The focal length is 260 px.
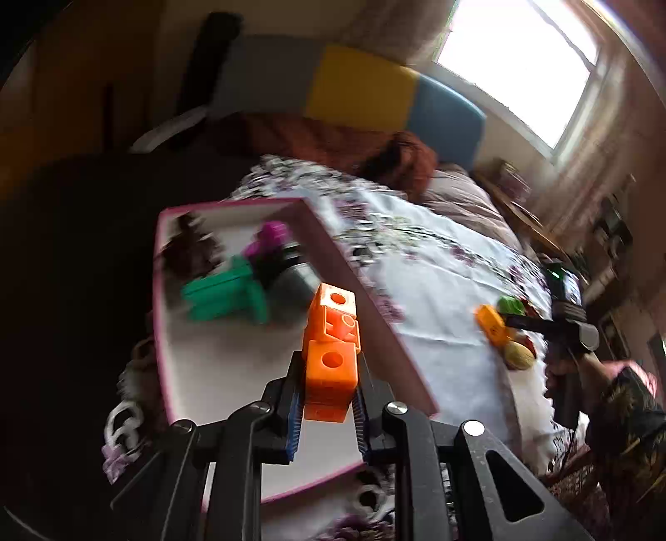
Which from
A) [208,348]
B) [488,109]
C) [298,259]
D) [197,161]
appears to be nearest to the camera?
[208,348]

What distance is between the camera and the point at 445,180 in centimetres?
73.1

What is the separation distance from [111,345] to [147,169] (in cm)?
34.5

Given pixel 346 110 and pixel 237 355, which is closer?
pixel 237 355

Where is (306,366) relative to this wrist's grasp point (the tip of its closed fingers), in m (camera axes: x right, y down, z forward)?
(-0.009, -0.003, -0.028)

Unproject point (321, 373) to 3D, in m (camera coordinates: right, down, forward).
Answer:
(-0.002, 0.031, 0.093)

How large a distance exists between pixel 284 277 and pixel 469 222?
63.5 centimetres

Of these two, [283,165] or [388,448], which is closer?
[388,448]

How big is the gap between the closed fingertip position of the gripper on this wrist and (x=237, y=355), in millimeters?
99

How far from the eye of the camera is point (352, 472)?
16.1 centimetres

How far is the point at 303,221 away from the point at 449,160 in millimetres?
913

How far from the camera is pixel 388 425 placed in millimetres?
72

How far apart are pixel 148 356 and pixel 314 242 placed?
0.723 ft

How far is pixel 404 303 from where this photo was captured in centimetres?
29.4

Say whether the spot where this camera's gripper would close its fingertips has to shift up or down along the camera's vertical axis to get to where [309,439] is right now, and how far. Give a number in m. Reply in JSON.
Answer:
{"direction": "down", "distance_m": 0.076}

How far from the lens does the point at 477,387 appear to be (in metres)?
0.244

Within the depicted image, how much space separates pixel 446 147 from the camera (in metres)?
0.859

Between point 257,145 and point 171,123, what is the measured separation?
0.317 meters

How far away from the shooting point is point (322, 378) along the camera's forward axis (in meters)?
0.092

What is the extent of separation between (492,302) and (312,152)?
0.564 metres

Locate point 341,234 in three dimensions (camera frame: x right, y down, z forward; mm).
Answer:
(19, -78, 352)

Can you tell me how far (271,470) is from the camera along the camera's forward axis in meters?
0.145

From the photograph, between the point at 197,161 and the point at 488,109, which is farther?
the point at 488,109

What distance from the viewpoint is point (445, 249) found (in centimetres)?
42.2

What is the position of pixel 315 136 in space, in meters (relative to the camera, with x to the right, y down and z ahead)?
(-0.036, -0.477, 0.689)

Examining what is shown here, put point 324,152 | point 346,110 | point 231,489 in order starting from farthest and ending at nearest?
point 346,110
point 324,152
point 231,489

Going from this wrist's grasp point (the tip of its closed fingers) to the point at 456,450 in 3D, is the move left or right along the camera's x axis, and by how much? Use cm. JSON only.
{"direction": "right", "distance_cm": 4.0}
